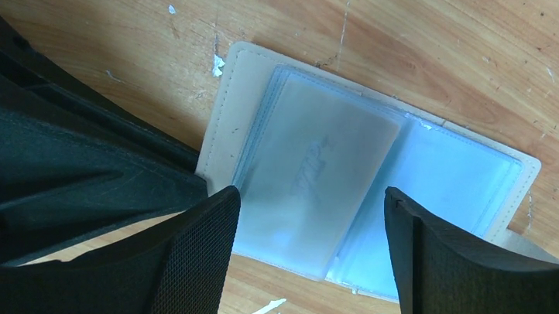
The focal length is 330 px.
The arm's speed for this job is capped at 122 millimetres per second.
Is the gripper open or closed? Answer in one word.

Open

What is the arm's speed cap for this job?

The arm's speed is capped at 122 millimetres per second.

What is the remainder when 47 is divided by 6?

The remainder is 5.

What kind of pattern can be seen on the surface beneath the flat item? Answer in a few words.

Wood grain

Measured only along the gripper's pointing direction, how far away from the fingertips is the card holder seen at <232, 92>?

1.0 inches

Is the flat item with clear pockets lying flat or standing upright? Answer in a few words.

Lying flat

